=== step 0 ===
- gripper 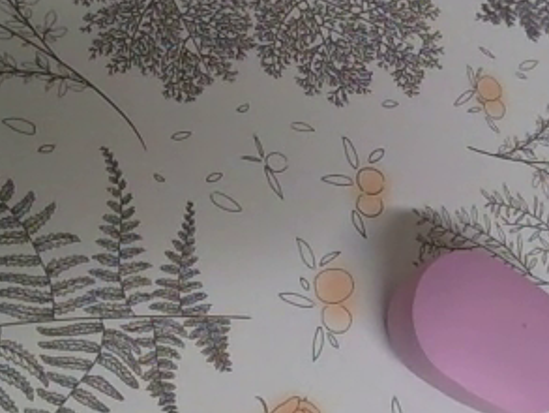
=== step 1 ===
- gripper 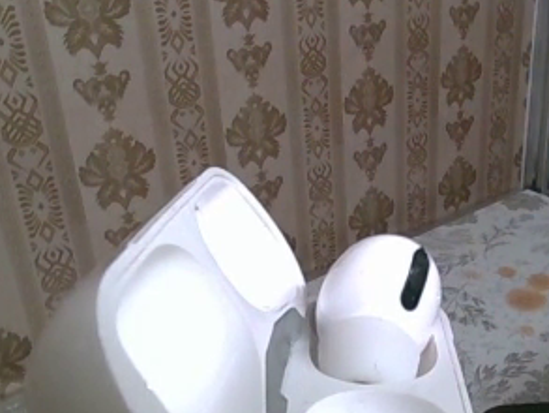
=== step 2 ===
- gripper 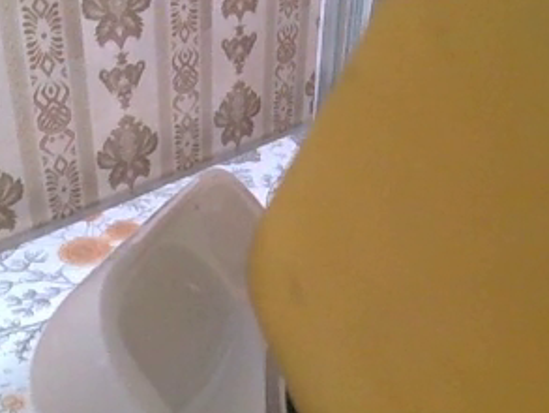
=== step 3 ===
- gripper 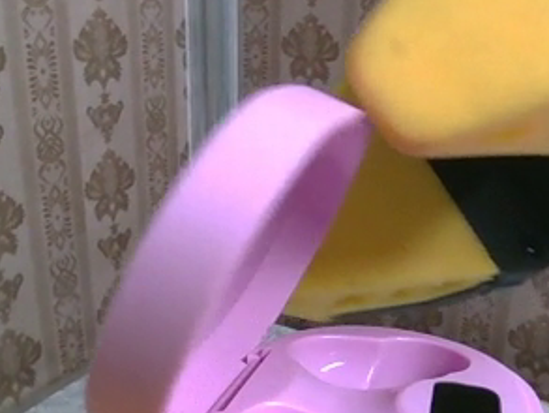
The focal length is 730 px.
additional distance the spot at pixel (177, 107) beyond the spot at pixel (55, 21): 15.9 cm
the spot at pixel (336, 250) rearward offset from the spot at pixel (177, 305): 8.1 cm
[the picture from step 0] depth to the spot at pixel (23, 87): 21.3 cm
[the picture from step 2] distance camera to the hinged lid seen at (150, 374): 5.3 cm
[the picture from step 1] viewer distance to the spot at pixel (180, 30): 64.7 cm
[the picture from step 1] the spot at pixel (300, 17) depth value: 70.9 cm
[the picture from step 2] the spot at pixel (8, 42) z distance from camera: 57.9 cm
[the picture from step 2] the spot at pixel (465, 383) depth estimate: 3.5 cm
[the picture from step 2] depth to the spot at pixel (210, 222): 7.6 cm
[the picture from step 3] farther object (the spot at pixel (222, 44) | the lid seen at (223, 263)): the spot at pixel (222, 44)
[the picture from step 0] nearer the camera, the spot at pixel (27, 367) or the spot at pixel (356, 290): the spot at pixel (27, 367)
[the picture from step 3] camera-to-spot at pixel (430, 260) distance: 15.1 cm
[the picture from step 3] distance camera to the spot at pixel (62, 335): 73.9 cm
